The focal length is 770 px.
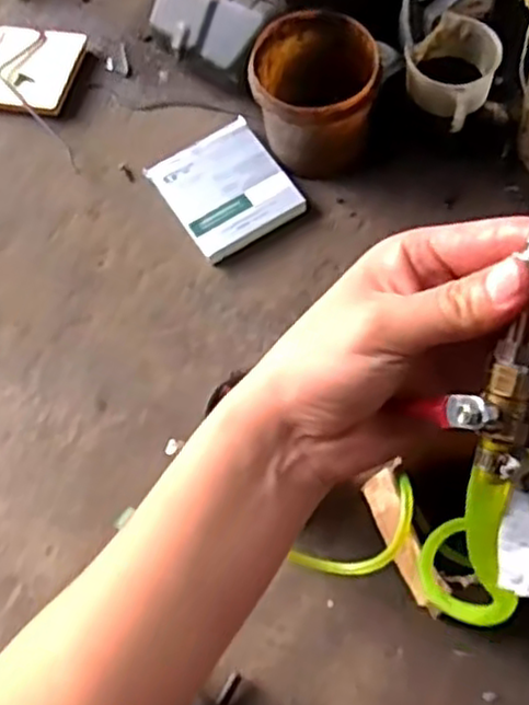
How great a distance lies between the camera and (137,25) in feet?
6.523

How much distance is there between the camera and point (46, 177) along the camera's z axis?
1803 mm

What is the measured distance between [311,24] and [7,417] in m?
1.019

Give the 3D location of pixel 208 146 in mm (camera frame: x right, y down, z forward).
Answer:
(-127, -472, 1764)

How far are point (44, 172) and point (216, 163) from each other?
40.5 cm

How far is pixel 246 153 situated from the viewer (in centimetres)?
173.2

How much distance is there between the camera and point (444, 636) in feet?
4.437

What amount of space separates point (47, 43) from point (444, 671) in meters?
1.663

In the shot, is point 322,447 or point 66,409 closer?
point 322,447

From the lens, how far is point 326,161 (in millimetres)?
1642

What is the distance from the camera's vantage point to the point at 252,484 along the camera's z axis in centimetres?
30.5

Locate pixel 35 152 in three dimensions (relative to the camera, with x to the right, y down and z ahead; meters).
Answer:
(-0.534, -0.468, 1.831)

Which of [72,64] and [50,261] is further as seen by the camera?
[72,64]

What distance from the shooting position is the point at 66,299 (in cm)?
167.0

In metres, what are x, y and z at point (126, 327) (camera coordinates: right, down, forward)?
(-0.290, -0.053, 1.655)

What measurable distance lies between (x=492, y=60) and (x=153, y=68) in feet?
2.706

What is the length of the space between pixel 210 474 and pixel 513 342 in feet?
0.413

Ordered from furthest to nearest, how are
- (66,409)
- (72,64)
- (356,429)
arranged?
(72,64) > (66,409) > (356,429)

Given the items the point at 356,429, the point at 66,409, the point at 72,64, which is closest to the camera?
the point at 356,429

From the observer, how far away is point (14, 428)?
1594 mm

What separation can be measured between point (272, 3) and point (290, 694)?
4.495 feet

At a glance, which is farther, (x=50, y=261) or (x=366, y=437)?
(x=50, y=261)

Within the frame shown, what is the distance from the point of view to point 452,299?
0.262m
